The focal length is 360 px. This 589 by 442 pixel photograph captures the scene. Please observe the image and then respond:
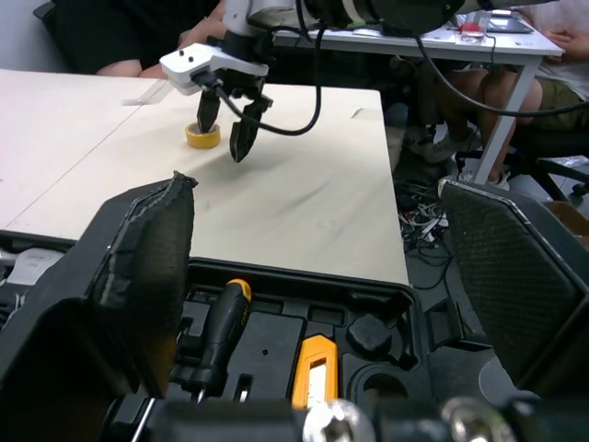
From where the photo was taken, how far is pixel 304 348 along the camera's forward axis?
0.23 metres

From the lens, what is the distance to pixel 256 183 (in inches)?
16.25

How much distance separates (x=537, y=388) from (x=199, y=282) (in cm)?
24.2

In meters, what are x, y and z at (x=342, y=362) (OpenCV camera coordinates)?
(0.029, 0.088, 0.223)

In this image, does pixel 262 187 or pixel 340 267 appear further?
pixel 262 187

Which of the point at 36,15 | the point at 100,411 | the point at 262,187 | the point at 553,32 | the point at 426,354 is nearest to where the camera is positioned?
the point at 100,411

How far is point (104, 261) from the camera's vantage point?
0.06 m

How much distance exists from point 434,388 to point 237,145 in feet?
1.05

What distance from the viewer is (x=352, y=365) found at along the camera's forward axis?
8.68 inches

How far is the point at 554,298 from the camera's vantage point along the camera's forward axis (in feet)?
0.20

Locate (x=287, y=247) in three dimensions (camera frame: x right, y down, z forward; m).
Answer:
(-0.008, 0.024, 0.336)

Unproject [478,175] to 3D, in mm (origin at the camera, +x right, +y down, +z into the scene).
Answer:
(646, -163, 1268)

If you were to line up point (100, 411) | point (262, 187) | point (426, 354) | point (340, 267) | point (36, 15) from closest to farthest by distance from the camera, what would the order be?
point (100, 411) < point (426, 354) < point (340, 267) < point (262, 187) < point (36, 15)

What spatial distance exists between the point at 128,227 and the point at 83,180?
415 millimetres

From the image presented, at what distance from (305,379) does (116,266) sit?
18.4cm

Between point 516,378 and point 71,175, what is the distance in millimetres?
478

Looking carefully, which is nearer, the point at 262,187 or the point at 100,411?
the point at 100,411

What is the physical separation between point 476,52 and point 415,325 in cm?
103.6

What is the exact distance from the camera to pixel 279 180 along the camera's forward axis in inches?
16.50

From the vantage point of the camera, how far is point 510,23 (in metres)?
1.15

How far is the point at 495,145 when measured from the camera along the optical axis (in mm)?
1195

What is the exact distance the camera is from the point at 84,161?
0.45m

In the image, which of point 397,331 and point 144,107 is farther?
point 144,107
